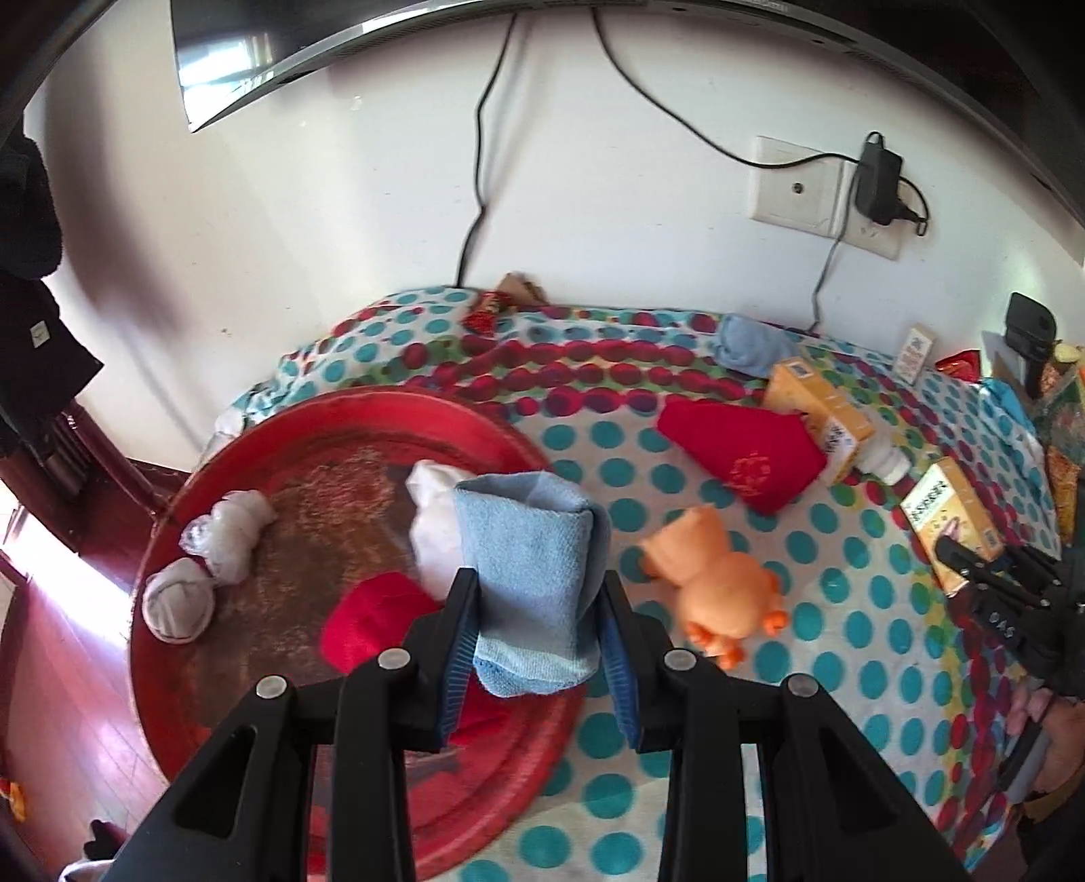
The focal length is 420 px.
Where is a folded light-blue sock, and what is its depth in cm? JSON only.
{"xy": [529, 584], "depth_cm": 9.9}
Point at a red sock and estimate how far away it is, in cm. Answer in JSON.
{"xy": [370, 615], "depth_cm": 17.4}
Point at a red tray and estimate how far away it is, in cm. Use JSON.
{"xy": [204, 475], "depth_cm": 25.5}
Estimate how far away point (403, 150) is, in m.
0.303
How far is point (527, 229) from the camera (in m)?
0.360
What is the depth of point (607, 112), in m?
0.254
